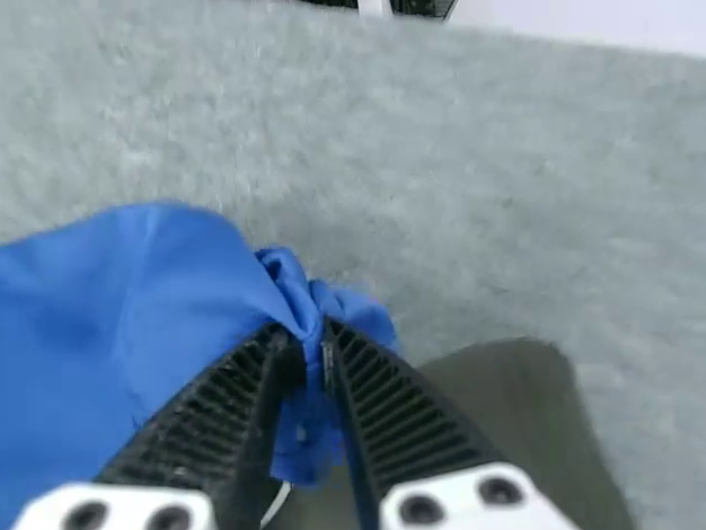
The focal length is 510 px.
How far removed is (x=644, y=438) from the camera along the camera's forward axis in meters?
0.245

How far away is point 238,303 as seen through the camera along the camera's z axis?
0.130m

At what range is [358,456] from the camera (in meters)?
0.093

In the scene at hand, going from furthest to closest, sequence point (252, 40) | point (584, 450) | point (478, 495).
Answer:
point (252, 40) > point (584, 450) > point (478, 495)

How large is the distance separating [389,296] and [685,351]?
0.508ft

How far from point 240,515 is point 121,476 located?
0.066ft

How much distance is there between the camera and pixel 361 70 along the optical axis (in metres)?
0.287

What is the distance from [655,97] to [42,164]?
1.139ft

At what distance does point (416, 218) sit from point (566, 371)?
0.329 feet

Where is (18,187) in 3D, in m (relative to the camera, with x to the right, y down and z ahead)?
(-0.149, -0.035, 0.227)

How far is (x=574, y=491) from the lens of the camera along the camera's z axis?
207 mm

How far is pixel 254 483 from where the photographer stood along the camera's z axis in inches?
3.72

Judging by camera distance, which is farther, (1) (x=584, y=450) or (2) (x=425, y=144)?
(2) (x=425, y=144)

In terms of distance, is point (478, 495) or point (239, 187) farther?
point (239, 187)

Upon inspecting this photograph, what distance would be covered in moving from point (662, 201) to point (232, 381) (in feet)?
0.927

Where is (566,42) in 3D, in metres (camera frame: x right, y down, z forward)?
(0.135, -0.141, 0.327)

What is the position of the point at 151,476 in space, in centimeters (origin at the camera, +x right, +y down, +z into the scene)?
(-3.2, 3.4, 8.2)

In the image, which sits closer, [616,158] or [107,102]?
[107,102]

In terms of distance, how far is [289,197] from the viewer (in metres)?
0.251

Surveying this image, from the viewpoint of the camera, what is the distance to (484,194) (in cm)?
27.8

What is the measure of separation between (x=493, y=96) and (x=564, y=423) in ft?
0.612

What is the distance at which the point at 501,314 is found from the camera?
254 millimetres

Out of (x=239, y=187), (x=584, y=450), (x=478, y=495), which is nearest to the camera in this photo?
(x=478, y=495)
